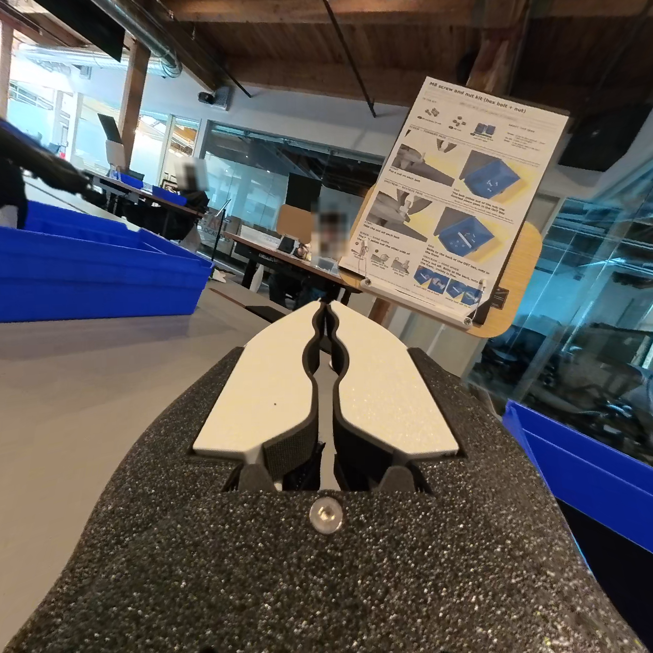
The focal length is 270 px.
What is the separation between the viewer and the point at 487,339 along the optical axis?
3.57m

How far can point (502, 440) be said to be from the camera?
0.07 m

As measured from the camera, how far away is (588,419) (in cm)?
237.0

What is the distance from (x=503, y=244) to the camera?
511mm

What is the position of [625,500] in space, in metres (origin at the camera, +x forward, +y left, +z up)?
(0.281, -0.307, -0.178)

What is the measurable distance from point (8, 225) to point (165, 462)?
18.91 inches

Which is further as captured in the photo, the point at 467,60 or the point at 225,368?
the point at 467,60

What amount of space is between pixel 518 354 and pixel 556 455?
4171mm

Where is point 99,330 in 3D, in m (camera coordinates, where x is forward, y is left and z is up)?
(0.341, 0.282, -0.005)

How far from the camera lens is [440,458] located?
0.06m

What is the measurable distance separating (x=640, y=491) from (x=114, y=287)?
63.1cm

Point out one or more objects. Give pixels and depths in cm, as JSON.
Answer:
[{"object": "instruction sheet", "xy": [455, 198], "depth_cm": 53.2}]

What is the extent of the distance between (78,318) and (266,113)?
5719 millimetres

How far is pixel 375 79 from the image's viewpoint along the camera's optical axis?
149.26 inches

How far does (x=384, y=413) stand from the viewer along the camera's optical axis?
0.234 feet

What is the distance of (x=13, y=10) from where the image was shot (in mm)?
4560

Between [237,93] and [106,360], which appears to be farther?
[237,93]

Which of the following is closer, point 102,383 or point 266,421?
point 266,421
